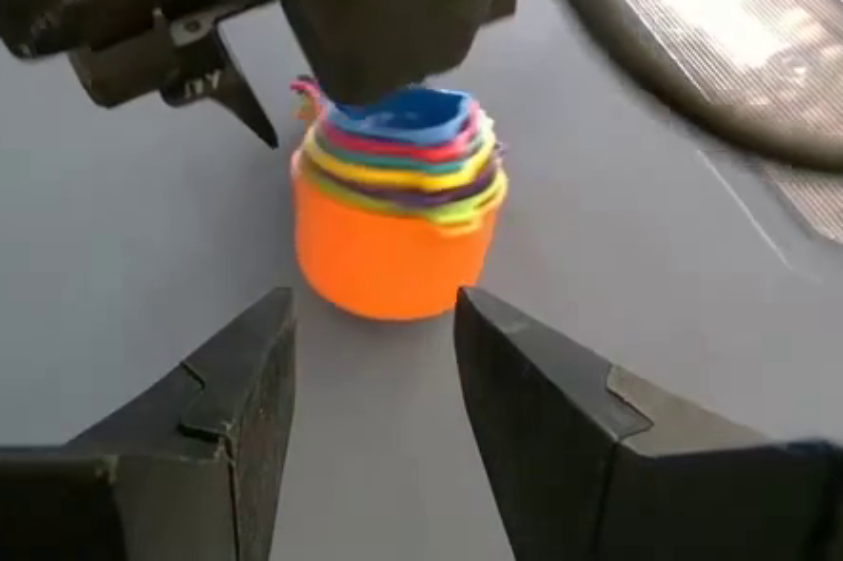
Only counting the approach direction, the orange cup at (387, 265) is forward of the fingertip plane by 0.11 m.
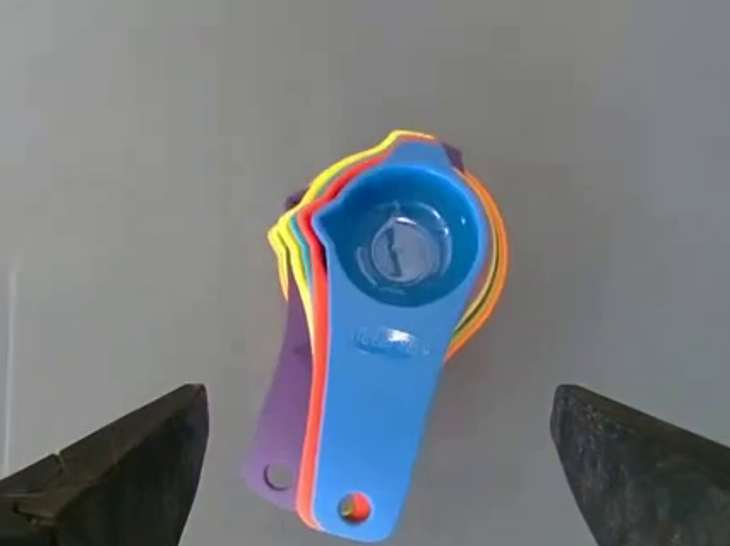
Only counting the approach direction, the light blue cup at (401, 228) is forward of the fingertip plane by 0.10 m.
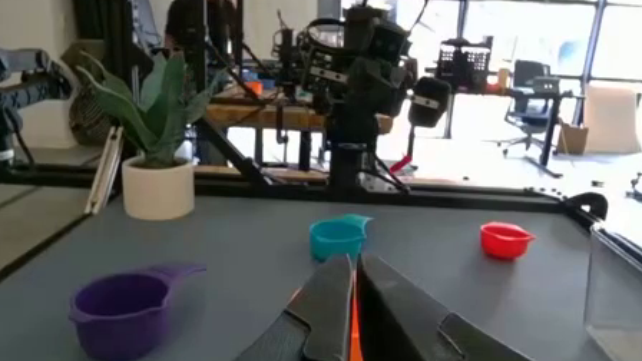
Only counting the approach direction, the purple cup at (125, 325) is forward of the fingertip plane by 0.19 m.
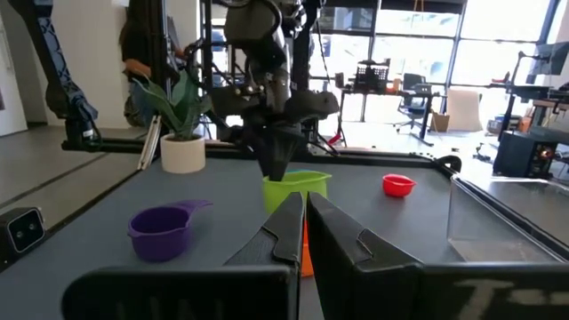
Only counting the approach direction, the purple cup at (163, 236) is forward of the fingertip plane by 0.19 m.
